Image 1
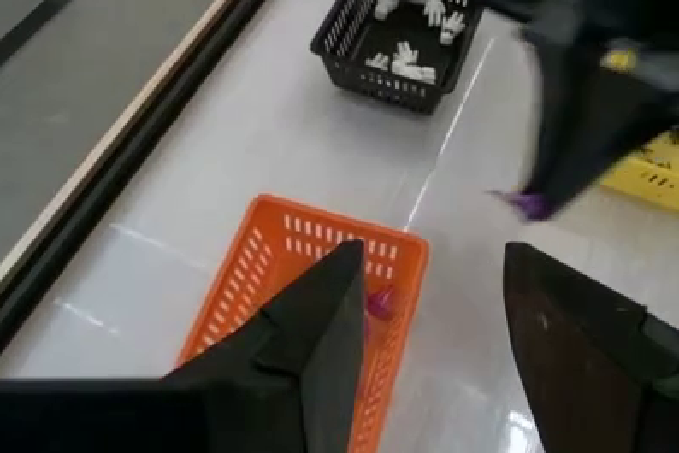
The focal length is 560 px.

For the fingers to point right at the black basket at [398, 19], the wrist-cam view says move up.
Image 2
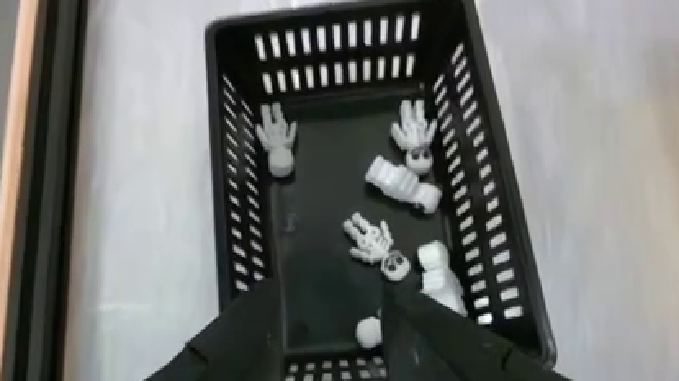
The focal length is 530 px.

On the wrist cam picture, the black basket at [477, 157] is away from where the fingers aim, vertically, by 3 mm up.
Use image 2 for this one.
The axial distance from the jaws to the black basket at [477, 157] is 112 mm.
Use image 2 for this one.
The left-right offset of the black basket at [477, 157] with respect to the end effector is 67 mm right.
